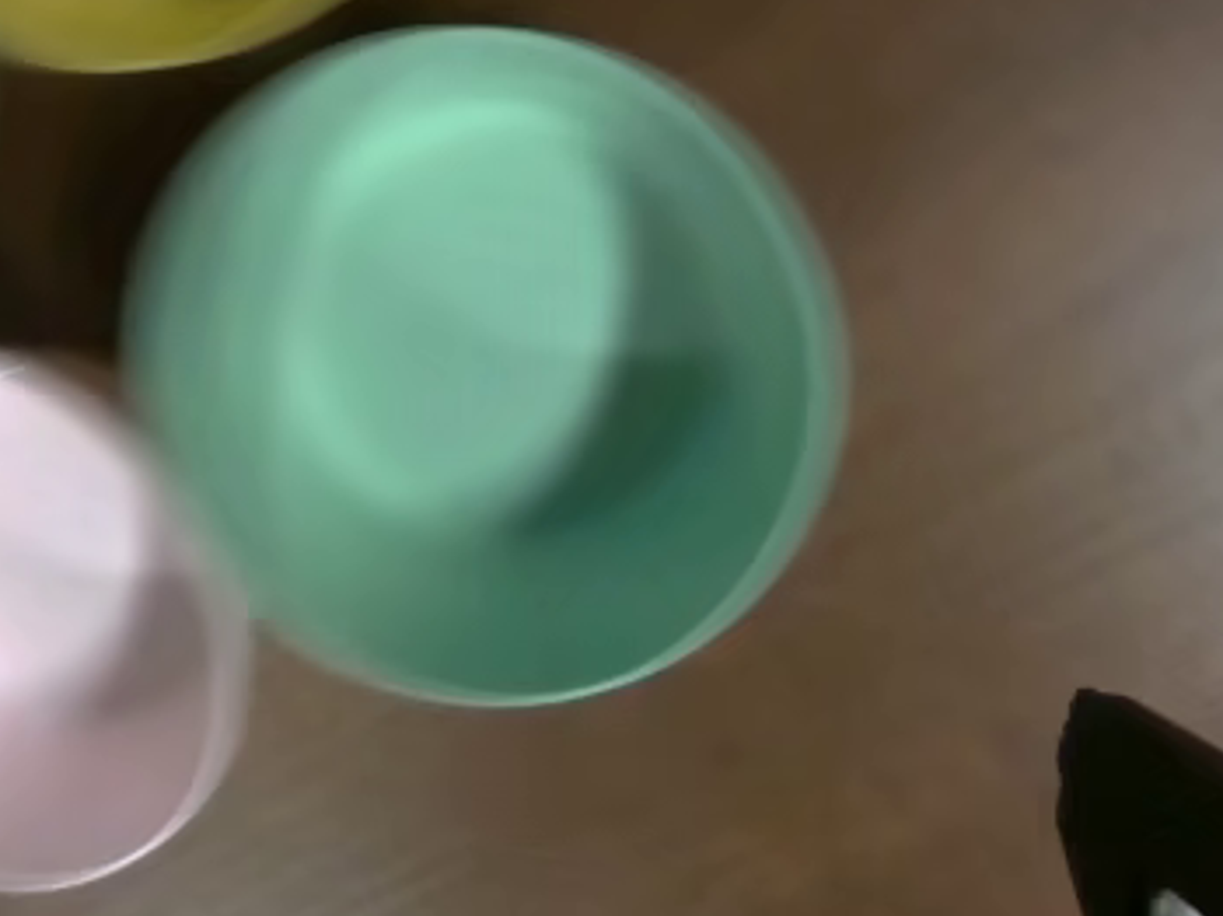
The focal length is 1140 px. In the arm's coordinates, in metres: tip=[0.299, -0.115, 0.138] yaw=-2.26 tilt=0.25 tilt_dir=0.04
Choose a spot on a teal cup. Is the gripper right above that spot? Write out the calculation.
Teal cup: pixel (490, 375)
Where the gripper would land: (585, 351)
Gap right in the picture ≈ -0.021 m
Gap up in the picture ≈ -0.007 m
Picture right, in the arm's axes = (cos(yaw), sin(yaw)) = (cos(-2.26), sin(-2.26)) = (-0.636, -0.772)
Picture up, in the arm's axes = (-sin(yaw), cos(yaw)) = (0.772, -0.636)
Move = gap right × picture right + gap up × picture up = -0.021 × (-0.636, -0.772) + (-0.007) × (0.772, -0.636) = (0.008, 0.021) m
Goal = tip + move = (0.299, -0.115) + (0.008, 0.021) = (0.307, -0.094) m
Length of the move = √(0.008² + 0.021²) = 0.022 m
Lined up (within 0.02 m)? 0.022 ≥ 0.02, so no
